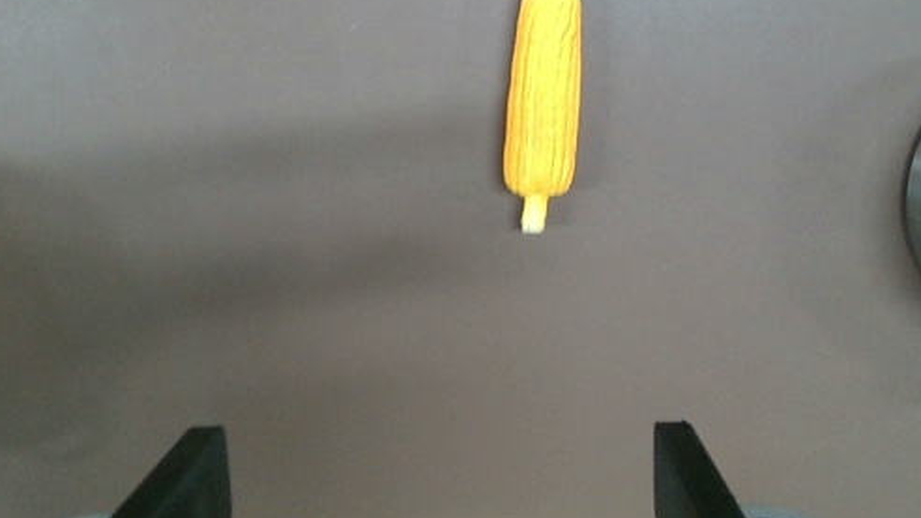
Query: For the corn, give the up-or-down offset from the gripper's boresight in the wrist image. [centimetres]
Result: up: 7.9
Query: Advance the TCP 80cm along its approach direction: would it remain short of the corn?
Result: no
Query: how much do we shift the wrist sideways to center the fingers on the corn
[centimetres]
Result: right: 5.0
